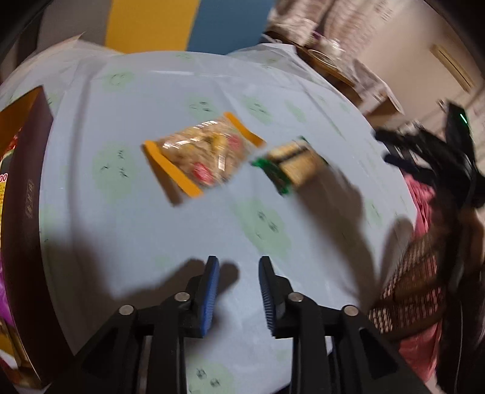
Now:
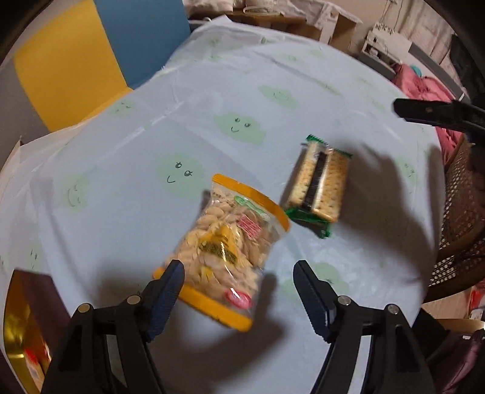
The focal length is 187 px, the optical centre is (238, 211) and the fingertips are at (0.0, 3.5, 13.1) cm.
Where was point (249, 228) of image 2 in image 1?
[232, 144]
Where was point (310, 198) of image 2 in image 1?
[284, 160]
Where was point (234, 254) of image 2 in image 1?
[214, 149]
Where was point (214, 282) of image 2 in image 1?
[190, 156]
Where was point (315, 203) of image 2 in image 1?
[286, 165]
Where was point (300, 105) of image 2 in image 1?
[307, 124]
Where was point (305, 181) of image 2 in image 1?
[286, 149]
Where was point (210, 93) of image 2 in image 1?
[249, 82]
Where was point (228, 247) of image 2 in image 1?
[212, 144]
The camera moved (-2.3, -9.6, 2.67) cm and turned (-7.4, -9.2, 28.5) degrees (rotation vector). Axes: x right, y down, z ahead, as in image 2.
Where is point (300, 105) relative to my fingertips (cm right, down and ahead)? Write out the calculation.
In image 1: (307, 124)
Lens distortion: too large to triangulate
Depth by eye: about 24.0 cm
Right of the camera: about 9.5 cm
Down from the camera: about -16.1 cm
From the fingertips = (right, down, depth) - fingertips = (9.5, -16.1, 24.0) - (0.0, 3.5, 13.1) = (9.5, -19.6, 10.9) cm
Between the fingers? no
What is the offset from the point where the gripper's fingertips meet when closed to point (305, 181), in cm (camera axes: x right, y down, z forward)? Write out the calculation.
In image 1: (286, 149)
Lens distortion: small
With the camera's turn undone = (286, 149) rotated by (7.4, 9.2, -28.5) degrees = (276, 93)
Shift in y = 93 - 181 = -88 px
Pixels from centre = 93 - 211 = -118 px
Depth = (focal length * move down - pixels from centre * move ahead) / shift = (187 * (-9.6) - (-118) * 2.67) / (-88) = (-1795.2 - (-315.06)) / (-88) = -1480.14 / (-88) = 16.8 cm
Right of the camera: about 6.4 cm
Down from the camera: about -2.8 cm
From the fingertips = (right, down, depth) - fingertips = (6.4, -2.8, 16.8) - (0.0, 3.5, 13.1) = (6.4, -6.3, 3.7) cm
Between the fingers? no
